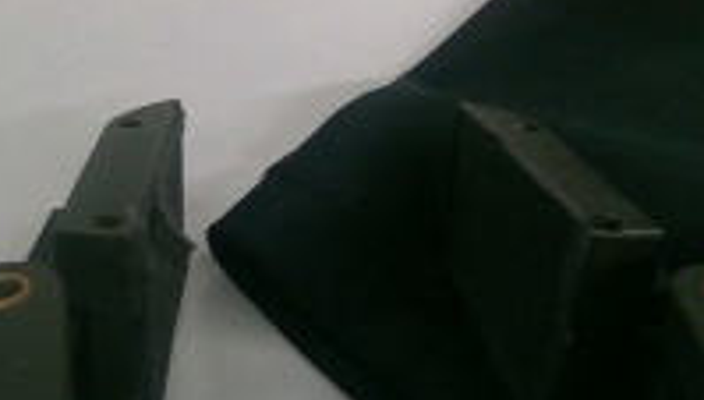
The camera is separated from pixel (652, 33) by 14.8 centimetres.
The distance from the camera to pixel (54, 189) is 10.9 centimetres.
Of pixel (550, 295) and pixel (663, 58), the more distant from the viewpoint is pixel (663, 58).
